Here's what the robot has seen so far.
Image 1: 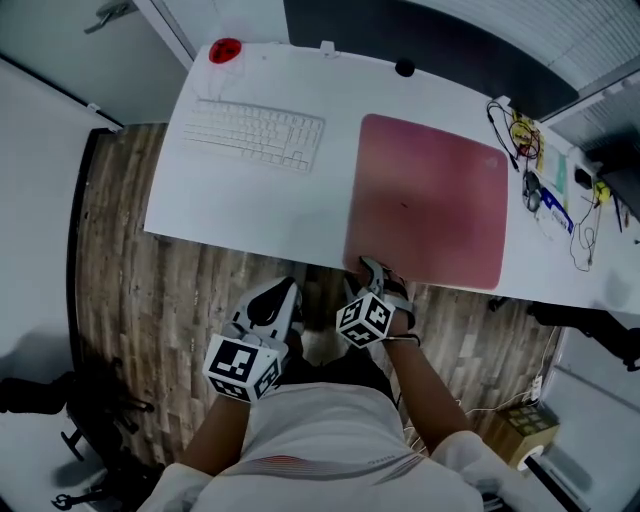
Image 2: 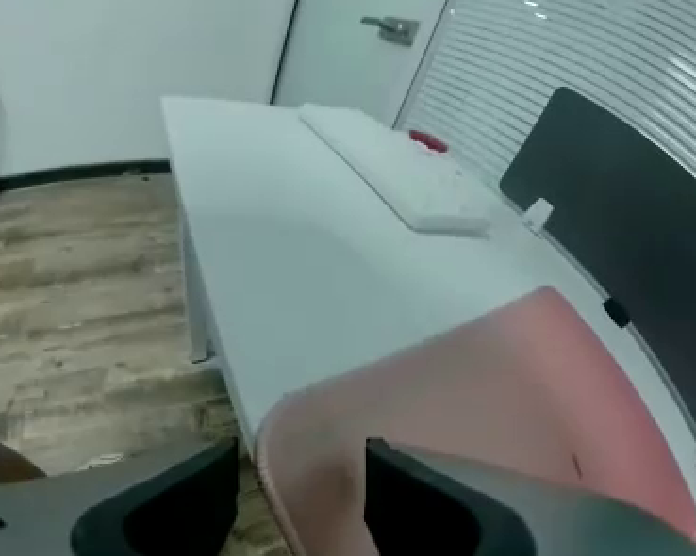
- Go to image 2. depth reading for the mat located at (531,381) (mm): 191
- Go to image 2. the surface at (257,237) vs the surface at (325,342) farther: surface at (257,237)
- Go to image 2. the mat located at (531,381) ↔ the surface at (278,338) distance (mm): 187
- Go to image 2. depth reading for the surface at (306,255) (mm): 196
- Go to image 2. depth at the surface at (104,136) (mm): 1091
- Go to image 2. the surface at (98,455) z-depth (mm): 493
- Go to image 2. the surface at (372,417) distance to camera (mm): 128
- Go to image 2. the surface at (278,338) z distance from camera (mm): 141
